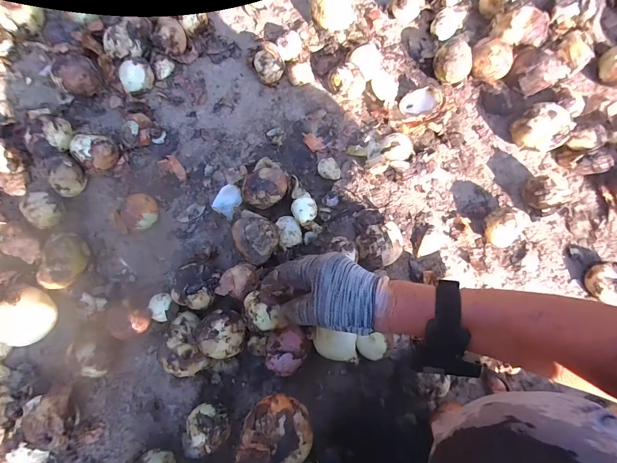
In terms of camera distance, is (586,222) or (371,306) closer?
(371,306)

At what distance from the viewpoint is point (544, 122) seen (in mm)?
472

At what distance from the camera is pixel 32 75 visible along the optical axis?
52.4 centimetres

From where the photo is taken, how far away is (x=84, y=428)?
421 millimetres

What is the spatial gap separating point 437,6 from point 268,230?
509mm

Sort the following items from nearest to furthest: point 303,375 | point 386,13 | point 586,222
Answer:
1. point 303,375
2. point 586,222
3. point 386,13

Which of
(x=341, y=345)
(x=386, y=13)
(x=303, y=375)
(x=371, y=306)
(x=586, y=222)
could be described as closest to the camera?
(x=371, y=306)

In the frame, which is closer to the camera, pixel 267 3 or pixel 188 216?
pixel 188 216

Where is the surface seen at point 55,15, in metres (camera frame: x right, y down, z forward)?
(-0.448, -0.382, 0.548)

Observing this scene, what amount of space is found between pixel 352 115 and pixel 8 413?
2.154 ft

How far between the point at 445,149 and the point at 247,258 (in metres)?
0.37

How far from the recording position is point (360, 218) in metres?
0.49

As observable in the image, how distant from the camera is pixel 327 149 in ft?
1.70

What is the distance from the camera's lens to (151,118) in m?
0.51

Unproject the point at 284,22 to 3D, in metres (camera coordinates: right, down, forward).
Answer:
(-0.044, -0.382, 0.564)

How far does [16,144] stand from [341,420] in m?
0.63

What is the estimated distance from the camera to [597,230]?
500 mm

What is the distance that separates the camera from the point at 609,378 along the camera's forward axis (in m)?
0.22

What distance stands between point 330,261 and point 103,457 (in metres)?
0.42

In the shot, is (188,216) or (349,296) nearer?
(349,296)

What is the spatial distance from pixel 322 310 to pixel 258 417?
0.12 metres

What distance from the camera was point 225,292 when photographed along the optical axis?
1.376 feet

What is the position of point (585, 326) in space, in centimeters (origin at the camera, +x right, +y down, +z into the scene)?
(20.7, 7.1, 23.1)
